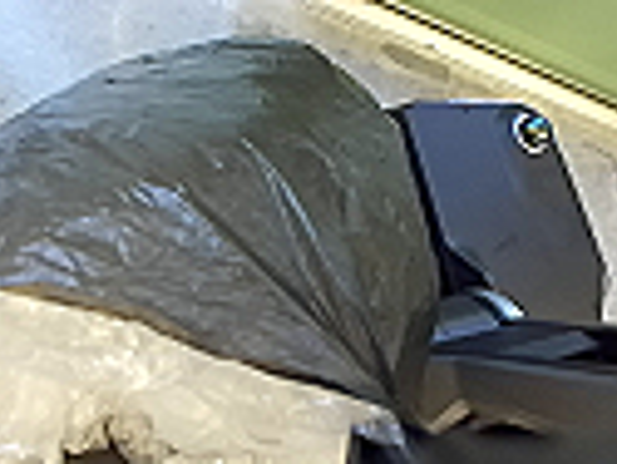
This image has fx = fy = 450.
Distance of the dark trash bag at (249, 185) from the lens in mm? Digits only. 157
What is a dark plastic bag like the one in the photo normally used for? Holding trash
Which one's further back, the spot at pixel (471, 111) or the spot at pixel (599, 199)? spot at pixel (599, 199)
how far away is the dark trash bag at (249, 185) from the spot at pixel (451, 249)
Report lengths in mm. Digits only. 418
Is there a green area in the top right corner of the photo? Yes, there is a green area in the top right corner.
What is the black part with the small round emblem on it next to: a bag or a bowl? Bag
